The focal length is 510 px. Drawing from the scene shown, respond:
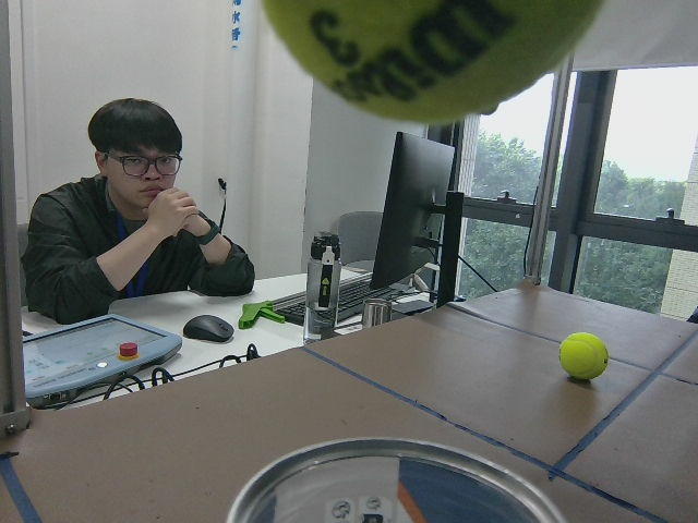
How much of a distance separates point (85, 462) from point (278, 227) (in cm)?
214.5

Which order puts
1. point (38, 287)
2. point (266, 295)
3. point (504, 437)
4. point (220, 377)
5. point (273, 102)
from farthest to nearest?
1. point (273, 102)
2. point (266, 295)
3. point (38, 287)
4. point (220, 377)
5. point (504, 437)

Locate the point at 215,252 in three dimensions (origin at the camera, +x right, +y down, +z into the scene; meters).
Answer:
(-0.342, -0.031, 1.293)

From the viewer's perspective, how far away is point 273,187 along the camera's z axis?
2.56 meters

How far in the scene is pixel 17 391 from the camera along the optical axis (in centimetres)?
48.2

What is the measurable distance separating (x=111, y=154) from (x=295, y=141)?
137.9 cm

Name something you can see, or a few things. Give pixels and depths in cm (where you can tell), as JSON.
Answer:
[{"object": "tennis ball", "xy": [425, 56]}, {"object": "windows", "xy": [633, 119]}, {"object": "holder", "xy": [392, 449], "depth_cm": 52.0}]

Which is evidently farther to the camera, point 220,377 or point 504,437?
point 220,377

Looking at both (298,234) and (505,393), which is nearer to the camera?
(505,393)

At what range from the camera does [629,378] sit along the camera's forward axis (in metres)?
0.76

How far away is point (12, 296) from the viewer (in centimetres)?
46.2

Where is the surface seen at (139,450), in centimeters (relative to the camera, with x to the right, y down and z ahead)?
(-20.1, 17.8, 48.4)

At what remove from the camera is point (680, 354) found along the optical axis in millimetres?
889

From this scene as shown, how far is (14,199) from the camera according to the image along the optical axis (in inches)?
17.53

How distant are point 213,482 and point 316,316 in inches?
23.89

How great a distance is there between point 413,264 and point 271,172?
1.51m

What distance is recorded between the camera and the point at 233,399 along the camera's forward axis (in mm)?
601

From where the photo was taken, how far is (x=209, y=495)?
43.2 cm
